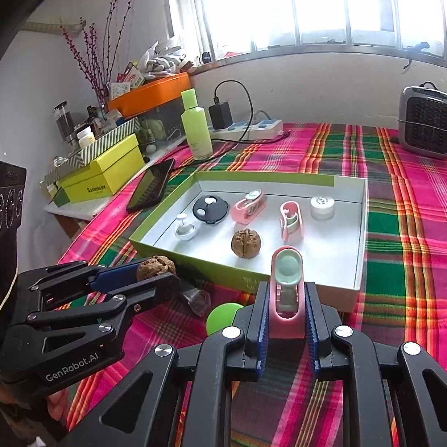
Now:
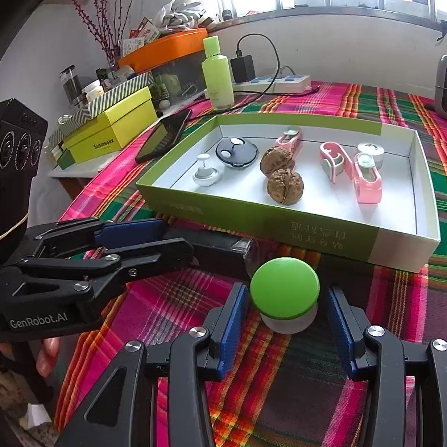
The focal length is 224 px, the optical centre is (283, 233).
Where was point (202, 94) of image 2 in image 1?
[185, 139]
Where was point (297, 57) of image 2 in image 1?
[271, 99]
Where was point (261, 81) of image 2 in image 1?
[237, 128]
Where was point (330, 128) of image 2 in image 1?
[291, 183]
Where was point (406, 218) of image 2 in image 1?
[348, 264]
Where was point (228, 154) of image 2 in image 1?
[203, 212]
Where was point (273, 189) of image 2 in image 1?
[235, 247]
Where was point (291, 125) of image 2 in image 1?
[257, 183]
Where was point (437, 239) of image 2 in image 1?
[358, 287]
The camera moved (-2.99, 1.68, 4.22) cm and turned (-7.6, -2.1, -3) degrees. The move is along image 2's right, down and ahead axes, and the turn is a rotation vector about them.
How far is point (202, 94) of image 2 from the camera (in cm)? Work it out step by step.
Match in image 1: (185, 139)
Lens distortion: too large to triangulate
Depth ≈ 52.2 cm
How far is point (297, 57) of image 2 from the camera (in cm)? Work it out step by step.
Match in image 1: (271, 99)
Lens distortion: too large to triangulate
Depth ≈ 48.1 cm
